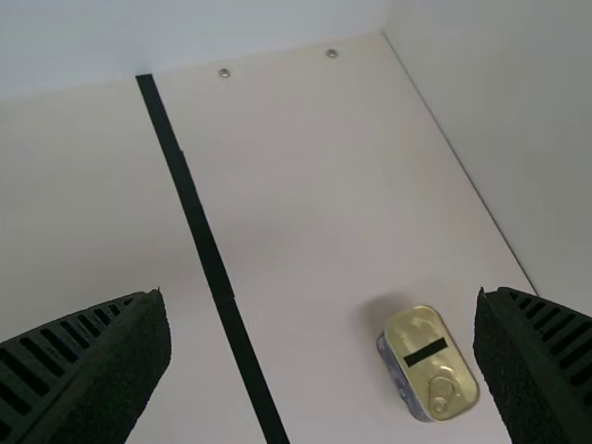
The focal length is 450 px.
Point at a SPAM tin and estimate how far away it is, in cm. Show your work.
Pixel: (427, 360)
Endpoints: (396, 313), (454, 417)
Apparent span = sqrt((454 - 396)^2 + (417 - 313)^2) = 119 px
Actual span ≈ 10.1 cm
Distance = focal length * actual span / apparent span = 450 * 10.1 / 119 = 38.2 cm
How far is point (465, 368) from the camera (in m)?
0.395
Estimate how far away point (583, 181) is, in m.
0.401
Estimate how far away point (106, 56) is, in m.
0.472
